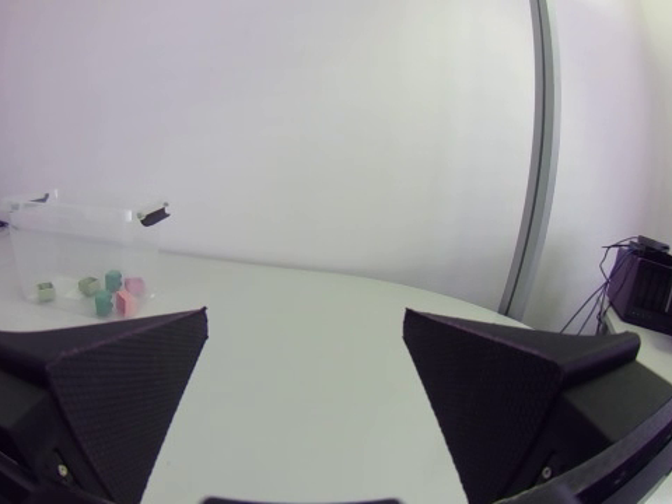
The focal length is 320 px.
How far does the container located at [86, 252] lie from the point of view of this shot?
about 35.2cm
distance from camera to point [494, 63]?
about 74.1cm
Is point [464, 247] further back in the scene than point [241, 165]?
yep
